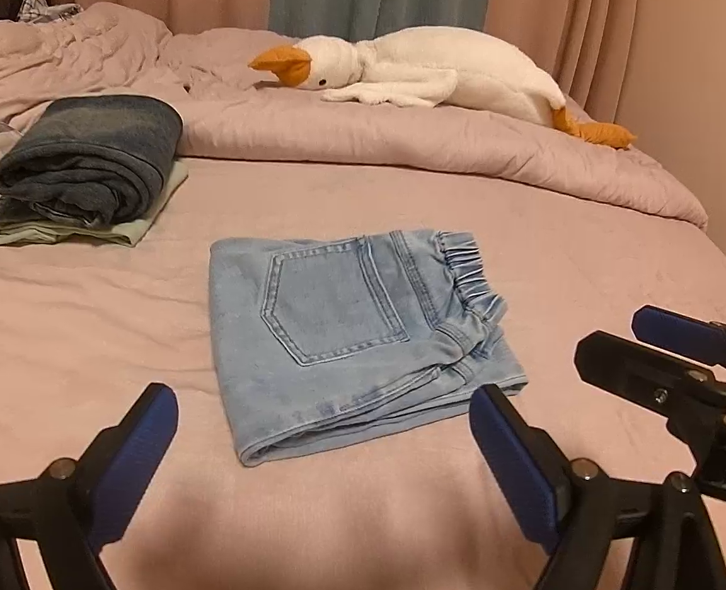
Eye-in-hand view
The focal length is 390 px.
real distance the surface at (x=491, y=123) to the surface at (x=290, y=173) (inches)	14.7
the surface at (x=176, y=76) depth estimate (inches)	23.1
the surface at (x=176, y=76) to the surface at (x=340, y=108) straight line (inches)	13.3
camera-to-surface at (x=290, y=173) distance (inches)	19.8
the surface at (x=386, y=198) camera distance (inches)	19.1
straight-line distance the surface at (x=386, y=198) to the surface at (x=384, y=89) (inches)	10.4
